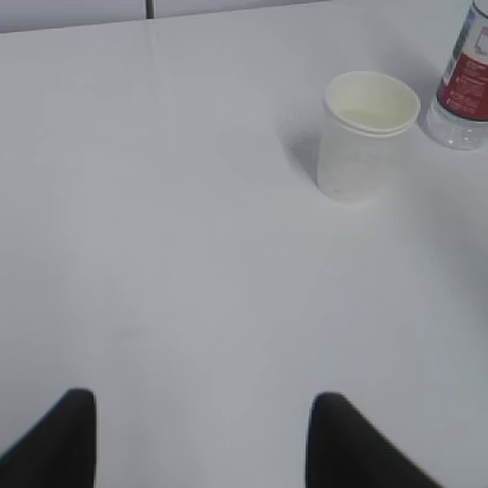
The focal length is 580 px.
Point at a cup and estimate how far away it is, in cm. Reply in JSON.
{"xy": [363, 135], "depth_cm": 42.2}
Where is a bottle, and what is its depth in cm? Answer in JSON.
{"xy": [483, 74], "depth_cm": 47.4}
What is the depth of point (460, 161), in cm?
52.9
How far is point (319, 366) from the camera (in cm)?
38.6
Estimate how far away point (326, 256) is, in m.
0.451
